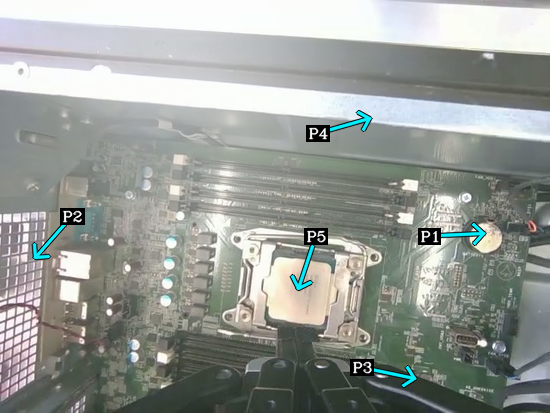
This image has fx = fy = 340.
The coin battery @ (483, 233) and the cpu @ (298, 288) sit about 12.5 cm from each other.
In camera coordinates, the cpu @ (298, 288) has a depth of 23.0 cm.
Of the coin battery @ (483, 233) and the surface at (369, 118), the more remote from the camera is the coin battery @ (483, 233).
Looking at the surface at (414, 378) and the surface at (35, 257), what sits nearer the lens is the surface at (414, 378).
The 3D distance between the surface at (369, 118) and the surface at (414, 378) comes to 8.1 cm.
